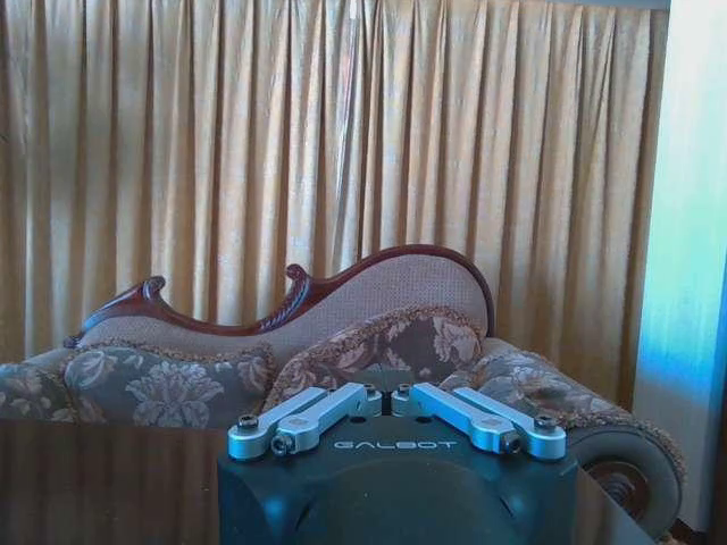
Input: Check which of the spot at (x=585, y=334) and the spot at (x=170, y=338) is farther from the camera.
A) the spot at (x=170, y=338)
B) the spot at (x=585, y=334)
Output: B
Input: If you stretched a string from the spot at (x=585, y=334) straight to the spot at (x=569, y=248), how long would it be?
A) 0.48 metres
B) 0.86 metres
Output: A
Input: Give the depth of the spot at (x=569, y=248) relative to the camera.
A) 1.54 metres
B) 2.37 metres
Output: B
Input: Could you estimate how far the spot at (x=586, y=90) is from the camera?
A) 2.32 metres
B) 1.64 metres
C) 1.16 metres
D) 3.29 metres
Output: A
